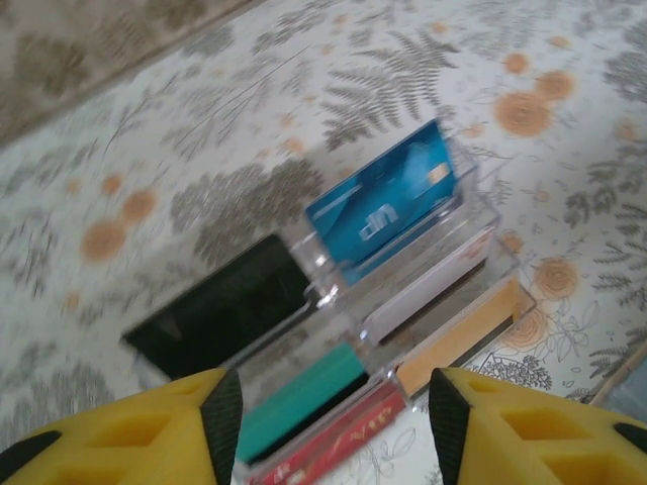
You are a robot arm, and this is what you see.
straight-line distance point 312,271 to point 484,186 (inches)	6.8
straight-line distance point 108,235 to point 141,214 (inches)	1.2
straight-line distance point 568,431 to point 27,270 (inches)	15.4
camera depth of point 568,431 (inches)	2.5
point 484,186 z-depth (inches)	12.0
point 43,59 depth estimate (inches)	14.7
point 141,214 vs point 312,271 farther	point 141,214
